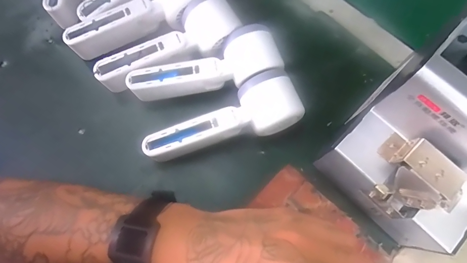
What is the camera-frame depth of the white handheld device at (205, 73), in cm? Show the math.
Edges: (134, 95), (274, 39)
Real span across the view ≈ 16.4 cm
Apparent span = √((274 - 134)² + (95 - 39)²) = 151 px
Focal length ≈ 300 px
Distance = focal length · real span / apparent span = 300 · 16.4 / 151 = 32.6 cm
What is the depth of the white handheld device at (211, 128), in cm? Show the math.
Edges: (153, 159), (297, 92)
Real span across the view ≈ 16.6 cm
Apparent span = √((297 - 153)² + (159 - 92)²) = 159 px
Distance = focal length · real span / apparent span = 300 · 16.6 / 159 = 31.3 cm
